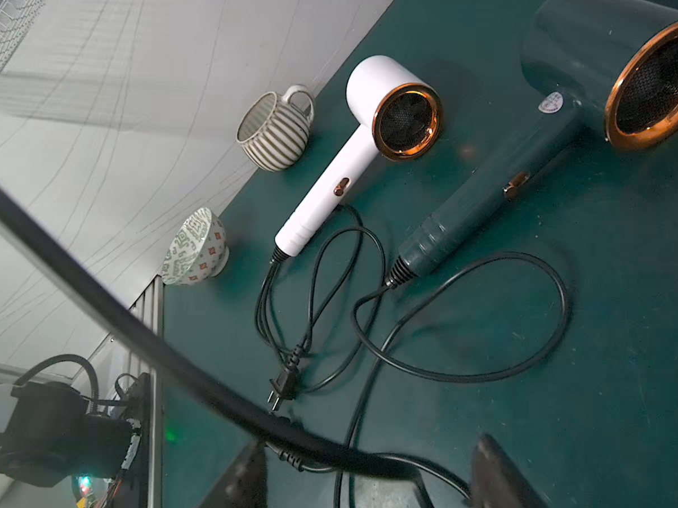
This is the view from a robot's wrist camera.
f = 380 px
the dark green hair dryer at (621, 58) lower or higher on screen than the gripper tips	higher
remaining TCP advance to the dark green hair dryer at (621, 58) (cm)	19.1
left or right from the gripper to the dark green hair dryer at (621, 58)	right
